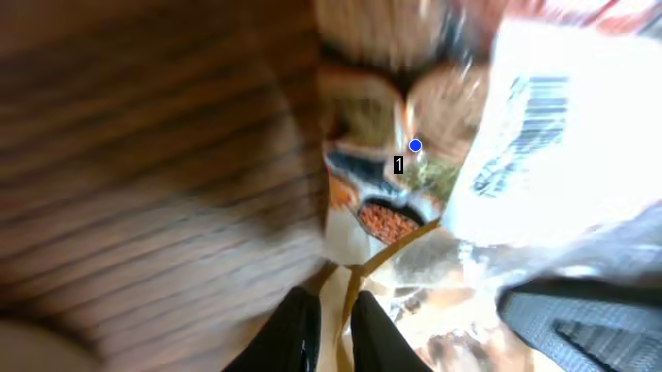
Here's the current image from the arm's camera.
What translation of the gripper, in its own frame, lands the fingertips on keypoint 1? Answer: 0.022 m to the right, 0.045 m up, 0.009 m forward
